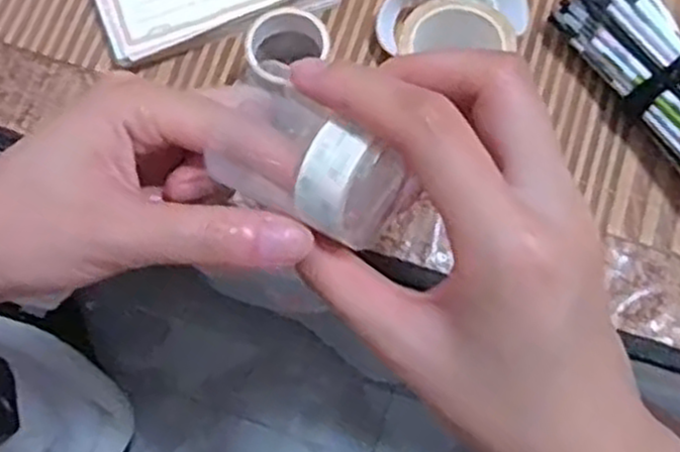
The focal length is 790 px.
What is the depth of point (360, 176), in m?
0.218
